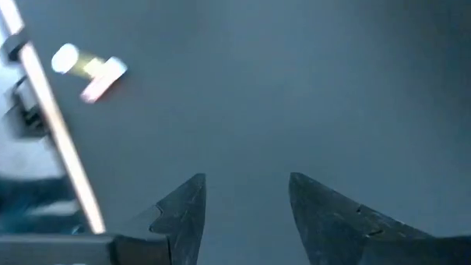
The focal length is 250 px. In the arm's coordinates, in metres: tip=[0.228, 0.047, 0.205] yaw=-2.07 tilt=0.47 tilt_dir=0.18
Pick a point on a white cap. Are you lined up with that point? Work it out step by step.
White cap: pixel (65, 58)
Where the gripper would land: (284, 155)
Error right in the picture ≈ -0.278 m
Error up in the picture ≈ 0.126 m
Picture right, in the arm's axes = (cos(yaw), sin(yaw)) = (cos(-2.07), sin(-2.07)) = (-0.479, -0.878)
Picture up, in the arm's axes = (-sin(yaw), cos(yaw)) = (0.878, -0.479)
Move = error right × picture right + error up × picture up = -0.278 × (-0.479, -0.878) + 0.126 × (0.878, -0.479) = (0.244, 0.184) m
Goal = tip + move = (0.228, 0.047) + (0.244, 0.184) = (0.472, 0.231) m
Length of the move = √(0.244² + 0.184²) = 0.306 m
Lined up (within 0.02 m)? 0.306 ≥ 0.02, so no
